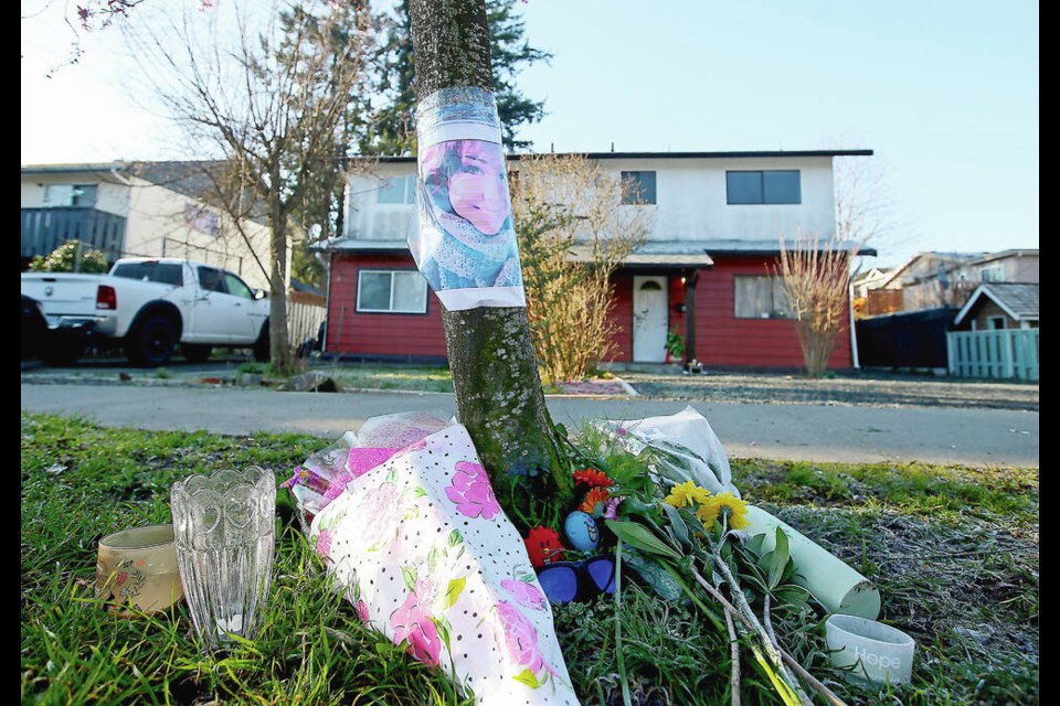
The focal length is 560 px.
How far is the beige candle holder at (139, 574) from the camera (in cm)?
123.8
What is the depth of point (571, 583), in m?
1.332
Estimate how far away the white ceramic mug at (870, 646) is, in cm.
110.1
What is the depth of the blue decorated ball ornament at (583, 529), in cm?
145.4
